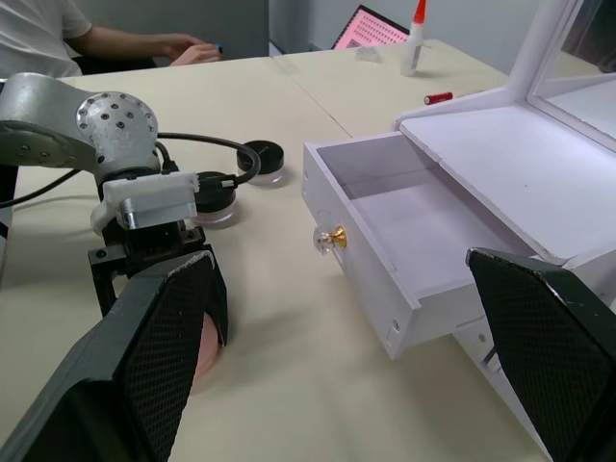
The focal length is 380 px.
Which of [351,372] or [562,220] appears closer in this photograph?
[562,220]

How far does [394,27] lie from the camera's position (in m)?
1.07

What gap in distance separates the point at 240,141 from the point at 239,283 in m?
0.23

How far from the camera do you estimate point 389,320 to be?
0.641 feet

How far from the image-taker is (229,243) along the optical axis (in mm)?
352

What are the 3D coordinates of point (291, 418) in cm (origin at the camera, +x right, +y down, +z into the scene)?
(-1.1, 12.3, 24.2)

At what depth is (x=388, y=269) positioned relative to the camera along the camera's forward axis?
0.19 m

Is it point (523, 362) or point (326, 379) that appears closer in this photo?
point (523, 362)

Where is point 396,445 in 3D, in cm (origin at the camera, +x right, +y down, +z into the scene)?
(5.4, 13.6, 23.3)

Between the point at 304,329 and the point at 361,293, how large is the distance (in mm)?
84

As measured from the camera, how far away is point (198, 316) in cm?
9.0

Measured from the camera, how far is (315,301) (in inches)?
12.13

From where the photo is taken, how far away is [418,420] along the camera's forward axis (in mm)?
244

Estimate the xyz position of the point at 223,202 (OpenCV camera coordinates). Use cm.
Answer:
(-8.1, -2.2, 36.6)

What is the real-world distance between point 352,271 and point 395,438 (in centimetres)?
10.9

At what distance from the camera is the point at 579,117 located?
29.7 cm

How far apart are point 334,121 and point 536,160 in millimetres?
325

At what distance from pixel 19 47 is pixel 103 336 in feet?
3.06

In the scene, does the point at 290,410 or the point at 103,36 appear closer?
the point at 290,410

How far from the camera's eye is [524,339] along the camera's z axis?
0.255 ft

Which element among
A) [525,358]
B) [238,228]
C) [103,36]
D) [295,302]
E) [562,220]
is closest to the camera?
[525,358]

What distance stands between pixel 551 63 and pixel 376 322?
0.26 metres

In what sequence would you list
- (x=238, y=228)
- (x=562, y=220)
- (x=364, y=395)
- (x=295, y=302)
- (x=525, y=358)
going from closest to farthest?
(x=525, y=358) → (x=562, y=220) → (x=364, y=395) → (x=295, y=302) → (x=238, y=228)
